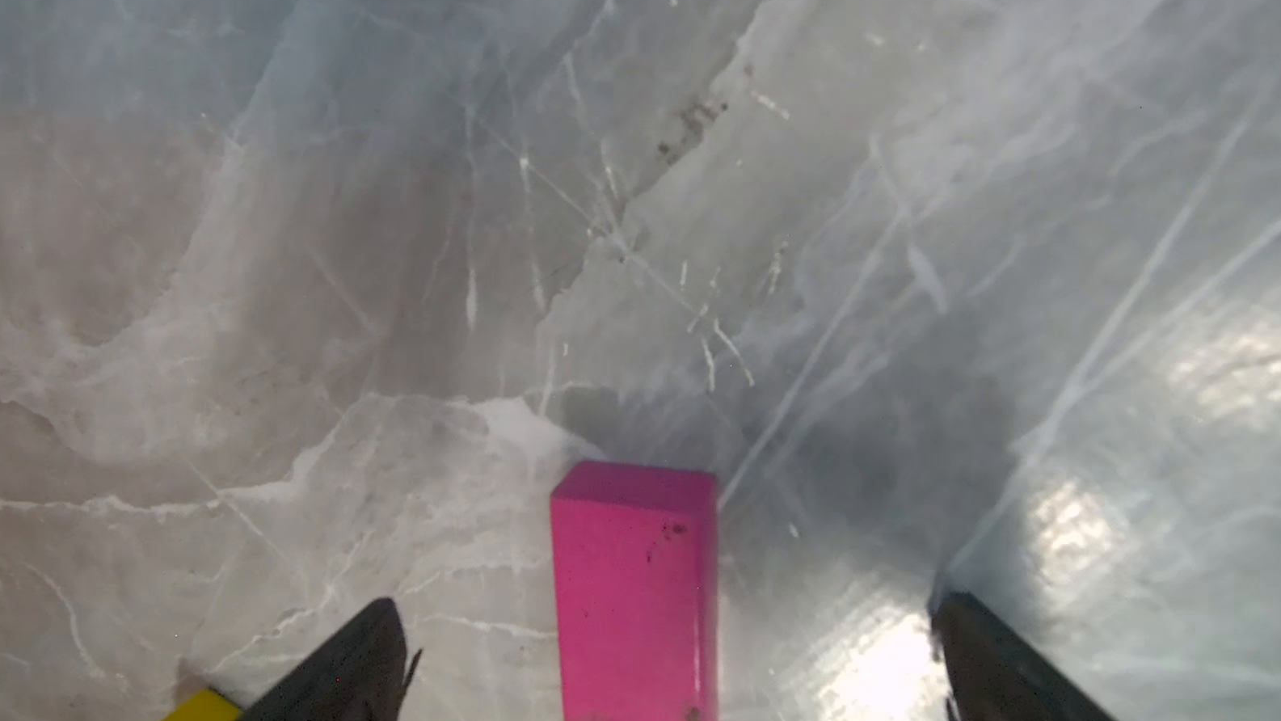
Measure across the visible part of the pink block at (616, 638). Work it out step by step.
Real span ~ 3.0 cm
Edge pixels: (559, 639), (715, 638)
Span in pixels = sqrt((715 - 559)**2 + (639 - 638)**2) = 156 px
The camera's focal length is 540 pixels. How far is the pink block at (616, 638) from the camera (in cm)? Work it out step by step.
Depth = focal length * real span / span in pixels = 540 * 3.0 / 156 = 10.4 cm
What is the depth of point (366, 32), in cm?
10.7
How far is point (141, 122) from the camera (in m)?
0.126
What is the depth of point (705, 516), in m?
0.097
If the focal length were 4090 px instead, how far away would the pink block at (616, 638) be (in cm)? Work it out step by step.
Depth = focal length * real span / span in pixels = 4090 * 3.0 / 156 = 78.7 cm
